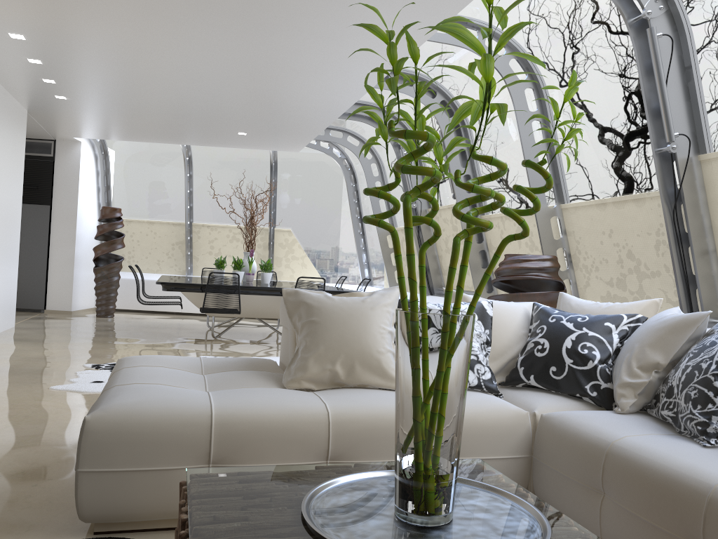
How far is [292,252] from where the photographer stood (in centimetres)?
1187

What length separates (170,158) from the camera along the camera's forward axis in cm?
1136

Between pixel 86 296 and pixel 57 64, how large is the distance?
18.7 ft

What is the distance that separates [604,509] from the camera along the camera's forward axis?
2.27 m

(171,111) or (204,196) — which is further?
(204,196)

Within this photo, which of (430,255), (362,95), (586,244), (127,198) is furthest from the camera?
(127,198)

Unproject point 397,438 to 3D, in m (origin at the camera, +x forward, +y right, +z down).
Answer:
(1.56, 0.10, 0.42)

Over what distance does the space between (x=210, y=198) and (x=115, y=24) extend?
21.8ft

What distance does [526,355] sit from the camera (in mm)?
3104

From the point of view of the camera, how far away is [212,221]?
1174cm

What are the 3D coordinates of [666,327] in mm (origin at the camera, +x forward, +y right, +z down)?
(2664, 1317, 248)

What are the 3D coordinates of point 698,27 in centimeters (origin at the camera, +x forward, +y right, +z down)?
(397, 217, -155)

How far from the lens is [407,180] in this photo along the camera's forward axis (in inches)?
332

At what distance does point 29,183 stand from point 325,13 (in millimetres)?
7845

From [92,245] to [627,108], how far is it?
942cm

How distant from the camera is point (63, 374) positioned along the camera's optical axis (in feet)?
17.3

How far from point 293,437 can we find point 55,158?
9665mm

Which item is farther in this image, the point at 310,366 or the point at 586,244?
the point at 586,244

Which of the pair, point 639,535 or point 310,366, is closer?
point 639,535

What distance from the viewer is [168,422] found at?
90.9 inches

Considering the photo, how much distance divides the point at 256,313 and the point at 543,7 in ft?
16.5

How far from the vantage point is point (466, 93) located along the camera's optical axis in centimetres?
673

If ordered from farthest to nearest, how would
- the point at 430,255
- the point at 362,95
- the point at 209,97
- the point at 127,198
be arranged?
1. the point at 127,198
2. the point at 430,255
3. the point at 209,97
4. the point at 362,95
